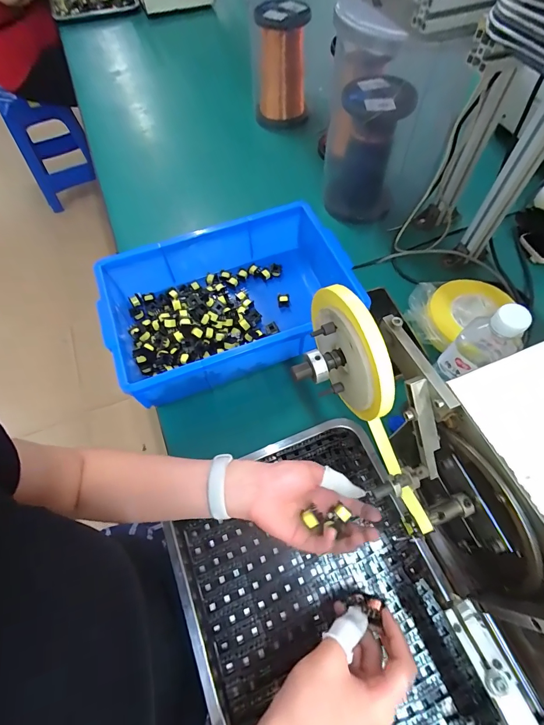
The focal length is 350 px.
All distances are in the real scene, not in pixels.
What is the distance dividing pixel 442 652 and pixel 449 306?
0.46 m

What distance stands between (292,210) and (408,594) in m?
0.58

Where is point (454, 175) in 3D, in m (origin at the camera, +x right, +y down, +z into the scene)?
(0.316, -0.325, 0.610)

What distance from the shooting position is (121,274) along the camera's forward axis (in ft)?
1.91

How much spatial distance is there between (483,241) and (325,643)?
632mm

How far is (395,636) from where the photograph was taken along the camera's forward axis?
31.3 cm

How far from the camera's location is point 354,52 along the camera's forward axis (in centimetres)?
58.2

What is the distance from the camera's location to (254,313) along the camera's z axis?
0.59 meters

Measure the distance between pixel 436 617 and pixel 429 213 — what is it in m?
0.65

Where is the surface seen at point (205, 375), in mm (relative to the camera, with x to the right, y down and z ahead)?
(-96, 19, 505)

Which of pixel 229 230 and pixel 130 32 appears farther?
pixel 130 32

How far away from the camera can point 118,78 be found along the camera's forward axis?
1.12 m

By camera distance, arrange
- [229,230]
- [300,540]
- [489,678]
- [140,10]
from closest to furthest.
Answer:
[489,678] < [300,540] < [229,230] < [140,10]

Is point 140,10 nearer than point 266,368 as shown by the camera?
No

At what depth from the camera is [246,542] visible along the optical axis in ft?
1.45

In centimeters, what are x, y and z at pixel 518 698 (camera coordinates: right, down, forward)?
(18.5, 25.3, 26.4)

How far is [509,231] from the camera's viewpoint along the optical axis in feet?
2.20

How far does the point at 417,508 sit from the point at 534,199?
720 millimetres

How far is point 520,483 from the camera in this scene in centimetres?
25.0

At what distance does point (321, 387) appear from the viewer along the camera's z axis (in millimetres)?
536

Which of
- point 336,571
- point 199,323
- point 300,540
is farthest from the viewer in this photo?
point 199,323

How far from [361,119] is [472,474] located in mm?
529

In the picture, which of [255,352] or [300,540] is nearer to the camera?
[300,540]
